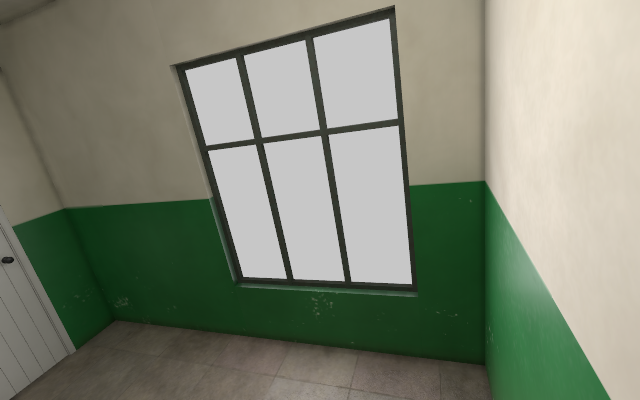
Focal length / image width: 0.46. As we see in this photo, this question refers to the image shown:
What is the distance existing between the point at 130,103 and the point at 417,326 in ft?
8.171

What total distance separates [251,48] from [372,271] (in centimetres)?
160.6

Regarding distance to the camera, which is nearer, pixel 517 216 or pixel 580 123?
pixel 580 123

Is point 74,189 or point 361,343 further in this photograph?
point 74,189

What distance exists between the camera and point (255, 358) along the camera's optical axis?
7.731 ft

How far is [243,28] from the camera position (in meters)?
1.708

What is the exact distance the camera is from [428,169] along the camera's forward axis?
1660 millimetres

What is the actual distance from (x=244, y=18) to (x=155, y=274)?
2206 mm

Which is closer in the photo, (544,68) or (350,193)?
(544,68)

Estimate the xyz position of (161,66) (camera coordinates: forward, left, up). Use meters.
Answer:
(1.956, 1.015, 0.855)

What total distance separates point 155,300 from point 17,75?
83.75 inches

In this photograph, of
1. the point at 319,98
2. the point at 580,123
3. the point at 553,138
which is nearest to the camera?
the point at 580,123

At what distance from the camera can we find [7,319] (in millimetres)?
2384

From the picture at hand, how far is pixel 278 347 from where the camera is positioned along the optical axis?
2424mm

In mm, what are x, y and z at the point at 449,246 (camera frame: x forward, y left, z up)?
(1773, -751, -270)

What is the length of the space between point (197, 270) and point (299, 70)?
1.763 m

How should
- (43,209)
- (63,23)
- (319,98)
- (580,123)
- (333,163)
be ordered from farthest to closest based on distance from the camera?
1. (43,209)
2. (63,23)
3. (333,163)
4. (319,98)
5. (580,123)

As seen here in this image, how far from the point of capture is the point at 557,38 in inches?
24.62

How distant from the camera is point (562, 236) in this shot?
0.655 metres

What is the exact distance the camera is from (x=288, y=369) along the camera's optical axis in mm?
2206

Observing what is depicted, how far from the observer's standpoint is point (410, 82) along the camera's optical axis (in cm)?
154.0

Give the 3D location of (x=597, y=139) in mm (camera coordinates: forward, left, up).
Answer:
(496, -451, 98)

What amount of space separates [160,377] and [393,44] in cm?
278.6
